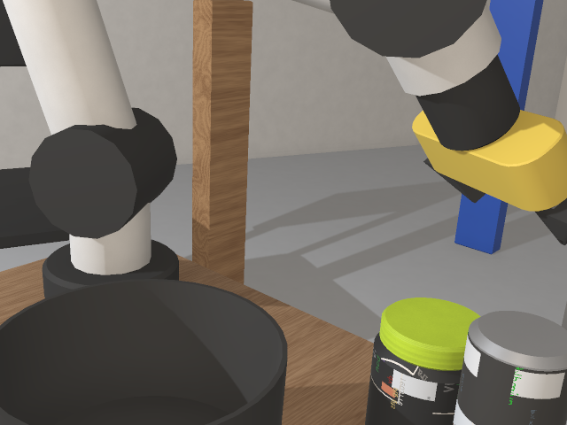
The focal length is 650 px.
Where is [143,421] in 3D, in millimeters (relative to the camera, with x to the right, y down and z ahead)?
(-96, 143, 446)

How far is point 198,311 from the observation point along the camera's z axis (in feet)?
1.472

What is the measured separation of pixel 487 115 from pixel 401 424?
0.217m

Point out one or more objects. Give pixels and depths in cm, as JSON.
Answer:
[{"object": "jar", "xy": [417, 362], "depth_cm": 36.3}]

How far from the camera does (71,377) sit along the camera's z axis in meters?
0.440

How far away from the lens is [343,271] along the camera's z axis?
216.2cm

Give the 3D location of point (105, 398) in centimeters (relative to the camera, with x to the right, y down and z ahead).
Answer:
(-12.6, 13.3, 46.2)

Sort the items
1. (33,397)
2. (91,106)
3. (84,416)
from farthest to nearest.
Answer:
(91,106) → (84,416) → (33,397)

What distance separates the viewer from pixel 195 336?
1.495 ft

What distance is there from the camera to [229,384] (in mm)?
452

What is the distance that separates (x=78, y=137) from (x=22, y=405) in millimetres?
220

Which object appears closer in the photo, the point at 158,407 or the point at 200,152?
the point at 158,407

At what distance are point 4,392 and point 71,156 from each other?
8.53 inches

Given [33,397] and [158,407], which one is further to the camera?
[158,407]

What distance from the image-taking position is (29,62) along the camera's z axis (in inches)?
21.25

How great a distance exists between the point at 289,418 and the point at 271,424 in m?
0.122

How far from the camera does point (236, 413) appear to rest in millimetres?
315

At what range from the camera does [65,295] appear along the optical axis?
1.383 ft
